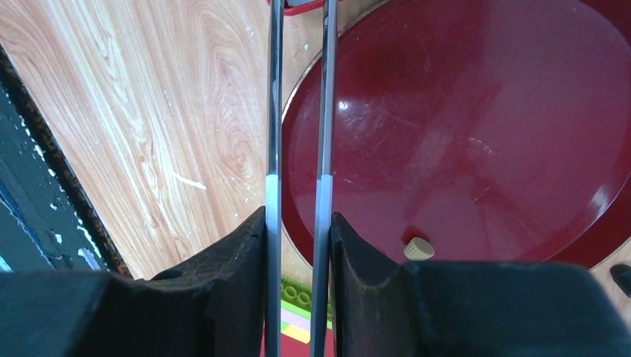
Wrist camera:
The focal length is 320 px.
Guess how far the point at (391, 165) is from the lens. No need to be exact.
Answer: 27cm
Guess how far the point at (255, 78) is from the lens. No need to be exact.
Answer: 25cm
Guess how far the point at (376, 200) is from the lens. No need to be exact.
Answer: 29cm
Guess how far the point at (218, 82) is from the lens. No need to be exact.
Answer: 25cm
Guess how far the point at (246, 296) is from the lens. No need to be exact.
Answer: 10cm
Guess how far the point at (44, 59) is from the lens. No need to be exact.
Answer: 25cm
